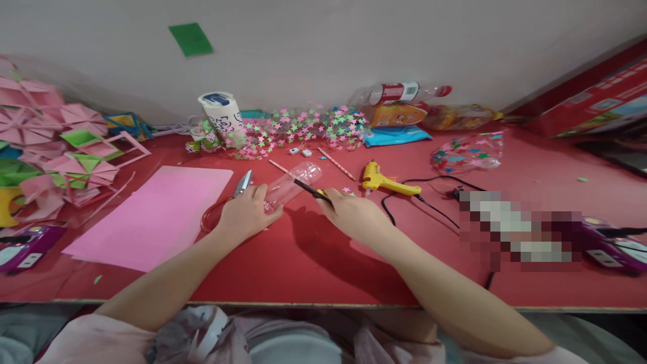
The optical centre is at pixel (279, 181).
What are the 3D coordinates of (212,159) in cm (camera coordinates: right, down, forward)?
(-20.2, -8.6, 48.0)

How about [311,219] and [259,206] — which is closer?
[259,206]

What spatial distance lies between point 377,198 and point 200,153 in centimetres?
50.6

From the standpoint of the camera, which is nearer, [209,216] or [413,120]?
[209,216]

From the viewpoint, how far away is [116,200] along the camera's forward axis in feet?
1.28

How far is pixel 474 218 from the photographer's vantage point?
32.9 cm

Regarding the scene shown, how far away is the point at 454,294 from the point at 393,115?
51.4 cm

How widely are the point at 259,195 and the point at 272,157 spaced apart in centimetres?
22.7

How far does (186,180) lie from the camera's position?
42.3 centimetres

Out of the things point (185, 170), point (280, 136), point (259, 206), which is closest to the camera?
point (259, 206)

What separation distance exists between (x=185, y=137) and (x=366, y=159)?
612 millimetres

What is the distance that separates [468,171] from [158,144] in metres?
0.91

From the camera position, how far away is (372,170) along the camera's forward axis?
37.9 centimetres

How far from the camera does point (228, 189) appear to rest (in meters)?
0.39

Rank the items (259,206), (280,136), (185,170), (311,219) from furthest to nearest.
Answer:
(280,136), (185,170), (311,219), (259,206)

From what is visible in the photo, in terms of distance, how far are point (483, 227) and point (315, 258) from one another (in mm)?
358

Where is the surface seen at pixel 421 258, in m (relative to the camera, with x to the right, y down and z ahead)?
(0.168, 0.123, 0.191)

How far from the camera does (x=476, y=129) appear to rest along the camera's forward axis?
1.662 feet

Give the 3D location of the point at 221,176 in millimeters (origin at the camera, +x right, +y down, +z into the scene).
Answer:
(-156, -17, 428)

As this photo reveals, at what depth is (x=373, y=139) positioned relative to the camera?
1.577 feet

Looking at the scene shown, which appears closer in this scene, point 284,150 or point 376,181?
point 376,181

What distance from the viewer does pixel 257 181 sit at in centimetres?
40.8

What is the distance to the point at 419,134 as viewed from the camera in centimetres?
48.1
